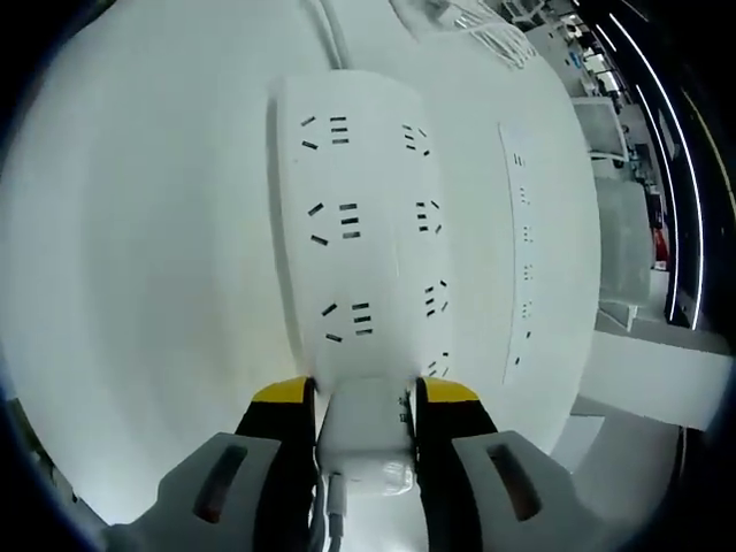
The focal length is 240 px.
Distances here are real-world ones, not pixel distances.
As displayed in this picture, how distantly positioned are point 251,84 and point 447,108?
6.59 inches

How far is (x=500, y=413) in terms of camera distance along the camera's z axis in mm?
273

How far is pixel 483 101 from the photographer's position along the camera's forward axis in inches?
7.94

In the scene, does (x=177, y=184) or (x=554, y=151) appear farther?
(x=554, y=151)

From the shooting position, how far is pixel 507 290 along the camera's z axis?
234 millimetres

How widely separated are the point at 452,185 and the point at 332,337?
5.92 inches

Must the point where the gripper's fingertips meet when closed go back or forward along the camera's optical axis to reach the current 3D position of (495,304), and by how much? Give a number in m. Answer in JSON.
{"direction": "forward", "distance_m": 0.096}

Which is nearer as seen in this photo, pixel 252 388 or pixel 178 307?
pixel 178 307

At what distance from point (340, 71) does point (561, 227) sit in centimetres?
40.6

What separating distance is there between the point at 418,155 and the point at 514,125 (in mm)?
227

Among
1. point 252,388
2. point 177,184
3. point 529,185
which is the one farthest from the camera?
point 529,185

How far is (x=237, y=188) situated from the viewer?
0.380ft

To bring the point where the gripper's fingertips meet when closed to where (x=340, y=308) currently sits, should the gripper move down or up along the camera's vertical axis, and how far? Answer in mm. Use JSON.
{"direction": "up", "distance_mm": 39}

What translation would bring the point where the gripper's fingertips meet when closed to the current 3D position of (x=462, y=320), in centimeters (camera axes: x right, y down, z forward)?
(7.4, -1.6, 7.3)

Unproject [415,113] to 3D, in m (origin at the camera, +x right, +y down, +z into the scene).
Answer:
(0.033, -0.110, 0.135)

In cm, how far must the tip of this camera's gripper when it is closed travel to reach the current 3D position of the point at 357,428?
5.2

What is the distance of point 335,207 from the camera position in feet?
0.38

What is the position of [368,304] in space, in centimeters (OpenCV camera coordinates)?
(0.1, 1.4, 12.4)

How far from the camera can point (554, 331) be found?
1.095 feet

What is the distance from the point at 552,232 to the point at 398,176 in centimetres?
31.4

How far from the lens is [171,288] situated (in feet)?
0.34

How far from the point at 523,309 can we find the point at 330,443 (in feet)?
0.92

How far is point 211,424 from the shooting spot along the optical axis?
0.378 feet

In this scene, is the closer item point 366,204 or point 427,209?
point 366,204

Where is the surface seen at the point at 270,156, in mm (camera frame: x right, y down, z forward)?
(-55, -69, 122)

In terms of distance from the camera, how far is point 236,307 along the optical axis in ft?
0.40

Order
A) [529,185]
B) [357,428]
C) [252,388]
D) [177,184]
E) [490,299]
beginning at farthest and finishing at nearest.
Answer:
1. [529,185]
2. [490,299]
3. [252,388]
4. [177,184]
5. [357,428]
